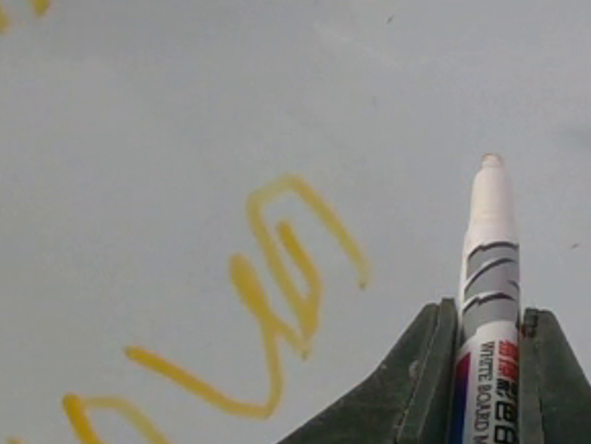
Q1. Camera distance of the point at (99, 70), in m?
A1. 0.195 metres

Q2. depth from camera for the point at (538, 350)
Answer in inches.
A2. 4.4 inches

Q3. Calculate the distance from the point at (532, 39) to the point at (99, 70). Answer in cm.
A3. 9.3 centimetres

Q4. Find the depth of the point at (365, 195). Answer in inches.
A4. 8.4 inches

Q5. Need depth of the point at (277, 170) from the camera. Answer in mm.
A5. 208 millimetres

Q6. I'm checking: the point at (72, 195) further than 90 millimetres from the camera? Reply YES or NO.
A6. YES

